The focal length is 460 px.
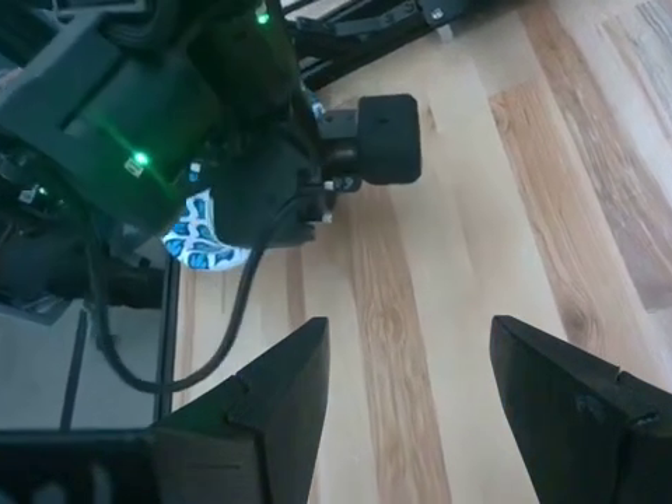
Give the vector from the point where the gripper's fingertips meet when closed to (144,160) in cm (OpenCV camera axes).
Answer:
(-9.1, -5.4, 7.2)

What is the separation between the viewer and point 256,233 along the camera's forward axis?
0.25 metres

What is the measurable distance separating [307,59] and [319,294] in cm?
24.4

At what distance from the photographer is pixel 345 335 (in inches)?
13.21

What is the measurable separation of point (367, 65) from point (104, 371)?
1716 mm

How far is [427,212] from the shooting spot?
0.34 meters

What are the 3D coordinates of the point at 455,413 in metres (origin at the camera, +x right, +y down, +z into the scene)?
(0.074, 0.099, 0.273)

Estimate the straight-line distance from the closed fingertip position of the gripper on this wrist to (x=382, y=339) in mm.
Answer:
214

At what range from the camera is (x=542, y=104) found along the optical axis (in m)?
0.32

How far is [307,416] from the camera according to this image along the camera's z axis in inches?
3.23

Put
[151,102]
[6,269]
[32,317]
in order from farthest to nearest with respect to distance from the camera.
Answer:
[32,317] > [6,269] > [151,102]

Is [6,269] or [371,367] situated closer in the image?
[371,367]

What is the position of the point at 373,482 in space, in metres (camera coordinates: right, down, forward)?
(0.024, 0.145, 0.284)

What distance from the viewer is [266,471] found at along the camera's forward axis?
0.06 m

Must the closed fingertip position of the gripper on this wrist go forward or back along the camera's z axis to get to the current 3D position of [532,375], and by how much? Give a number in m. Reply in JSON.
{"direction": "back", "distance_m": 0.026}

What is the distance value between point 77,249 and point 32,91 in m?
1.30

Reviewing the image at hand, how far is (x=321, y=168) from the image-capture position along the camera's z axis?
0.25m

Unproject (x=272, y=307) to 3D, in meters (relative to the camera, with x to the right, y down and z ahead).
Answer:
(-0.052, 0.046, 0.382)

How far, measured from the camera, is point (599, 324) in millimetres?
251

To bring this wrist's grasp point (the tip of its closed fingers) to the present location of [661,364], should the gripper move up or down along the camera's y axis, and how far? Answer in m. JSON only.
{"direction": "down", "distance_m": 0.041}

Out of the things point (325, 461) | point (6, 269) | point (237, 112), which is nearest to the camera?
point (237, 112)

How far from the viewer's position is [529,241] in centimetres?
29.0

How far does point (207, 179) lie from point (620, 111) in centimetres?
26.7

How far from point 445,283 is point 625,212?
0.12 metres

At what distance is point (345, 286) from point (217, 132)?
0.568 ft

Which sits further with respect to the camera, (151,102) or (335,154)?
(335,154)

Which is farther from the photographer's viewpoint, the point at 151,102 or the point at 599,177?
the point at 599,177
